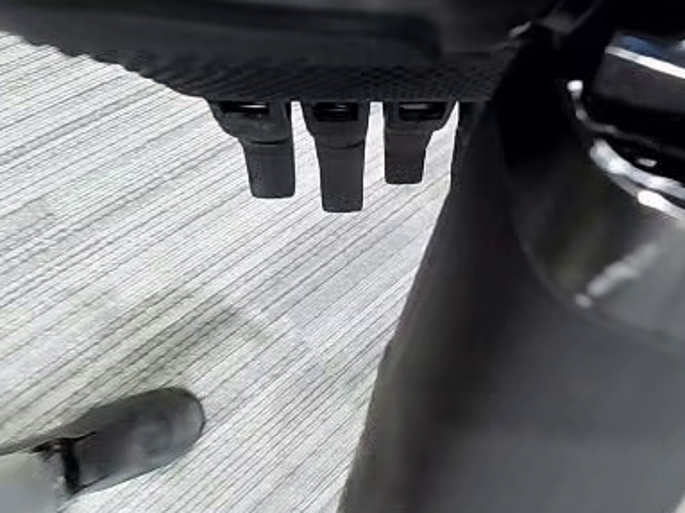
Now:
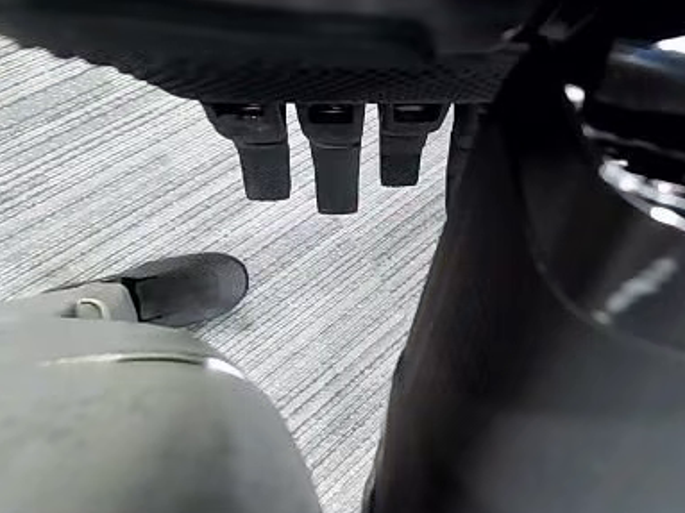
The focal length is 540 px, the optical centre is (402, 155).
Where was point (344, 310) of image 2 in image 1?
[314, 445]
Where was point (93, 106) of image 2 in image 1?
[33, 244]
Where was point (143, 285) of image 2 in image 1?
[83, 443]
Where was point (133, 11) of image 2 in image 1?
on the gripper
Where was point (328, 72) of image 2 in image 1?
on the gripper
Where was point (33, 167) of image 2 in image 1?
out of view
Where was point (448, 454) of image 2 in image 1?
on the gripper
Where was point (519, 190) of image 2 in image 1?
on the gripper
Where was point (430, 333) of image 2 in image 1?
on the gripper
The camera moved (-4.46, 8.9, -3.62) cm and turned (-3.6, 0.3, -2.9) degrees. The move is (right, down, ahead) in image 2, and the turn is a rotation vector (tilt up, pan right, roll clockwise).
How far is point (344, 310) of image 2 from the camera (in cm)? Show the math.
Same point in image 1: (314, 445)
Lens distortion: small
Without the rotation = (314, 445) rotated by (3.6, -0.3, 2.9) degrees = (301, 398)
Shift in y = 398 - 310 = 88 px
Pixels from centre = 398 - 155 = 243 px
Depth = (focal length * move down - pixels from centre * move ahead) / shift = (540 * 8.9 - 243 * (-3.62)) / 88 = (4806 - (-879.66)) / 88 = 5685.66 / 88 = 64.6 cm
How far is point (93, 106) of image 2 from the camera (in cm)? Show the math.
Same point in image 1: (33, 244)
Lens distortion: small
Without the rotation = (33, 244) rotated by (3.6, -0.3, 2.9) degrees = (28, 191)
Shift in y = 191 - 106 = 85 px
Pixels from centre = 191 - 155 = 36 px
Depth = (focal length * move down - pixels from centre * move ahead) / shift = (540 * 8.9 - 36 * (-3.62)) / 85 = (4806 - (-130.32)) / 85 = 4936.32 / 85 = 58.1 cm
